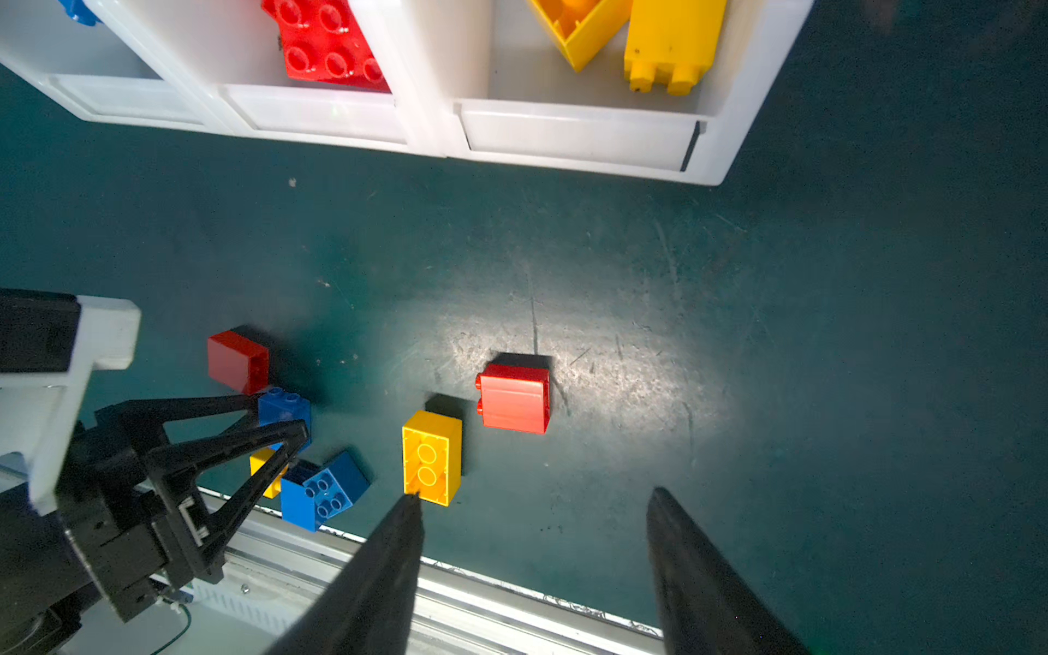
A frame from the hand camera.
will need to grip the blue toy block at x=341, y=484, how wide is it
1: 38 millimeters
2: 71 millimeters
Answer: 1
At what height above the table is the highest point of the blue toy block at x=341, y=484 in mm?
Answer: 22 millimeters
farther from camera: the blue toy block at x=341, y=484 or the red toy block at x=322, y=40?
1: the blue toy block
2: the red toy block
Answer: 1
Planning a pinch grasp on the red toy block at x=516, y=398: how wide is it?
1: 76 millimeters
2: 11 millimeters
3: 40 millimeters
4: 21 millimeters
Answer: 3
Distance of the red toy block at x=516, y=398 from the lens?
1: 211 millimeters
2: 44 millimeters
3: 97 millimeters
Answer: 1
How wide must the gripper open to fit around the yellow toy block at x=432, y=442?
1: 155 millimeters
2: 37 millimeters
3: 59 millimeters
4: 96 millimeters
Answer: 2
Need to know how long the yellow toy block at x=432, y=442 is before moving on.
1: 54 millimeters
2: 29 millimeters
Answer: 1
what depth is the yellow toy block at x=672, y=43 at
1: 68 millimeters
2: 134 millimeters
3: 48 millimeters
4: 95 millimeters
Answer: 2
